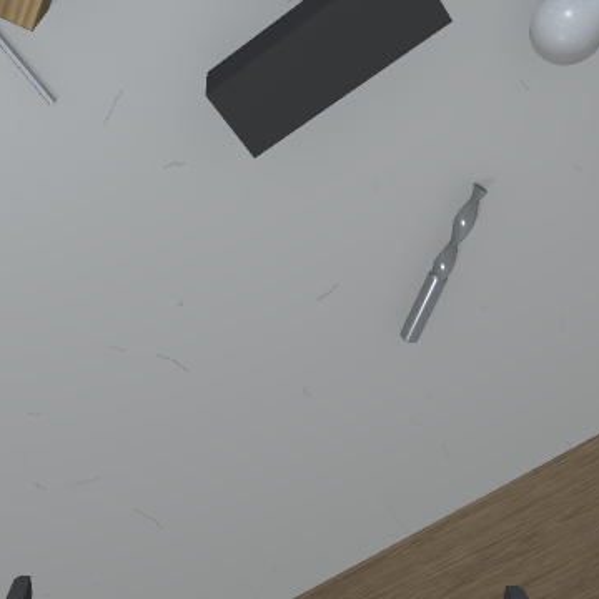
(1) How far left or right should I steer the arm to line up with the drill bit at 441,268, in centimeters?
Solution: right: 9 cm
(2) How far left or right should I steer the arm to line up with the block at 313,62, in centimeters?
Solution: right: 3 cm
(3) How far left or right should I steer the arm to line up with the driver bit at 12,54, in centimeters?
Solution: left: 8 cm
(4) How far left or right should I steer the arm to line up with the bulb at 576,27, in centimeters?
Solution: right: 12 cm
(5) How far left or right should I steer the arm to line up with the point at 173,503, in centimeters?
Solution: left: 3 cm
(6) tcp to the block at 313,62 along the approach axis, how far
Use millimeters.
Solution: 212 mm
